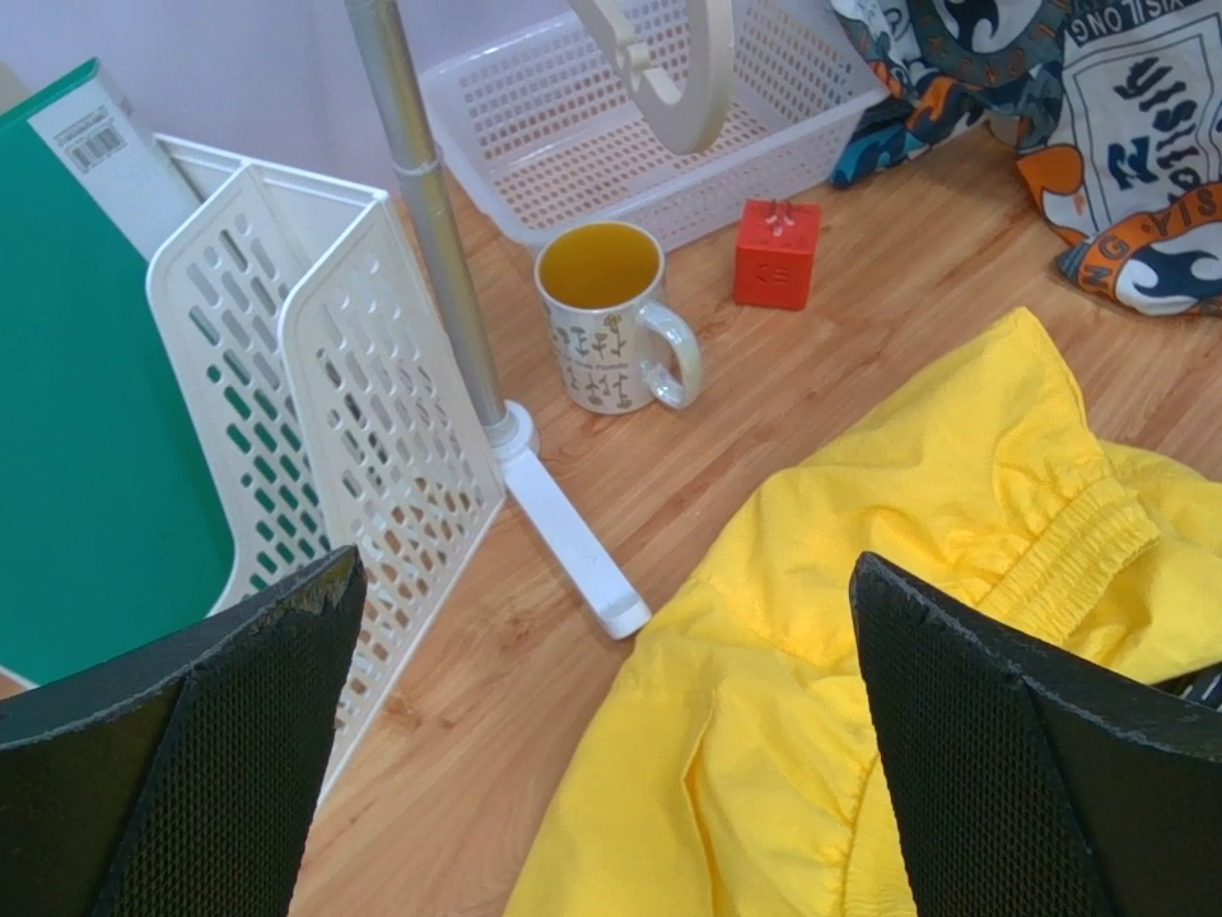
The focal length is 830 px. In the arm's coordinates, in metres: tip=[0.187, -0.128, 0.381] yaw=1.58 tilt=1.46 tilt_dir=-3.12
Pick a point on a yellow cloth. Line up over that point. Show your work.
Yellow cloth: pixel (719, 813)
Where the gripper would land: (683, 859)
Gap right in the picture ≈ 0.019 m
Gap up in the picture ≈ 0.017 m
Picture right, in the arm's axes = (cos(yaw), sin(yaw)) = (cos(1.58), sin(1.58)) = (-0.009, 1.000)
Picture up, in the arm's axes = (-sin(yaw), cos(yaw)) = (-1.000, -0.009)
Move = gap right × picture right + gap up × picture up = 0.019 × (-0.009, 1.000) + 0.017 × (-1.000, -0.009) = (-0.017, 0.019) m
New position = tip + move = (0.187, -0.128) + (-0.017, 0.019) = (0.170, -0.109) m
Distance to move = √((-0.017)² + 0.019²) = 0.025 m
Already lined up (within 0.02 m)? 0.025 ≥ 0.02, so no
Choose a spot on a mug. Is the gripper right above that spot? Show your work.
Mug: pixel (624, 335)
Where the gripper would land: (683, 859)
Gap right in the picture ≈ -0.025 m
Gap up in the picture ≈ 0.314 m
Picture right, in the arm's axes = (cos(yaw), sin(yaw)) = (cos(1.58), sin(1.58)) = (-0.009, 1.000)
Picture up, in the arm's axes = (-sin(yaw), cos(yaw)) = (-1.000, -0.009)
Move = gap right × picture right + gap up × picture up = -0.025 × (-0.009, 1.000) + 0.314 × (-1.000, -0.009) = (-0.314, -0.028) m
New position = tip + move = (0.187, -0.128) + (-0.314, -0.028) = (-0.127, -0.156) m
Distance to move = √((-0.314)² + (-0.028)²) = 0.315 m
Lined up (within 0.02 m)? 0.315 ≥ 0.02, so no
